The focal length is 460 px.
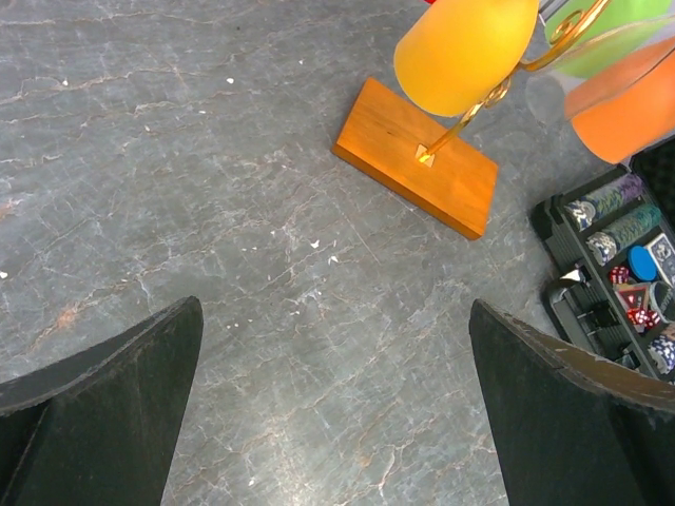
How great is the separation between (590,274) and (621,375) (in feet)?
1.844

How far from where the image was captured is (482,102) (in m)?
0.374

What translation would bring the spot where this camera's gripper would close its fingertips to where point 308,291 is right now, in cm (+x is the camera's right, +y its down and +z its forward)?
(-2.9, 1.9, 30.6)

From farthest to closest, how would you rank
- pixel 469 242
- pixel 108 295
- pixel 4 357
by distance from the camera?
1. pixel 469 242
2. pixel 108 295
3. pixel 4 357

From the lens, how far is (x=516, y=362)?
0.356 ft

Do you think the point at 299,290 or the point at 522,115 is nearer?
the point at 299,290

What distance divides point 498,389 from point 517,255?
0.517 m

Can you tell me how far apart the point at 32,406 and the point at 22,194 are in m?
0.379

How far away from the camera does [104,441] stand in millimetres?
87

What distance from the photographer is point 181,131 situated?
1.486 feet

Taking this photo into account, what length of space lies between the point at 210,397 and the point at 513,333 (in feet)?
1.078

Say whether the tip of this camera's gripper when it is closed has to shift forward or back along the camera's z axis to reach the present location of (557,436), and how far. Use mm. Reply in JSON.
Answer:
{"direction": "back", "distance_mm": 60}

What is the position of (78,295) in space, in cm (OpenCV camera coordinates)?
(-20.9, 3.5, 36.8)

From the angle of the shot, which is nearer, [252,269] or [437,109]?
[437,109]

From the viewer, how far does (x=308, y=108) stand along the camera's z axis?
53.0 cm

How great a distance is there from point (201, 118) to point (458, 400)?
40.0cm

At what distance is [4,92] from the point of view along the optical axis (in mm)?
395

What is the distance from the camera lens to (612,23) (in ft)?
1.328

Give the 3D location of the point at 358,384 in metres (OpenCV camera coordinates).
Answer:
(0.020, 0.128, 0.445)

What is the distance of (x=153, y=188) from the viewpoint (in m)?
0.423

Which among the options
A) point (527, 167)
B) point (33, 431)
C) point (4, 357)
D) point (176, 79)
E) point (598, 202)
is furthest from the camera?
point (527, 167)

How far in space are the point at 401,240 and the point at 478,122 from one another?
25.2 cm

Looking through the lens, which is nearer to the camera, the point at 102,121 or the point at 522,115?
the point at 102,121

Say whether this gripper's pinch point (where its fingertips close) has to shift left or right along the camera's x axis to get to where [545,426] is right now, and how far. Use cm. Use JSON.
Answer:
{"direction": "right", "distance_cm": 4.4}

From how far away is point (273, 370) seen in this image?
415 mm

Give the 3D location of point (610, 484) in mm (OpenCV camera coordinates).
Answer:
(44, 37, 72)

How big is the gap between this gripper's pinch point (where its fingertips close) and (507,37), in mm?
258
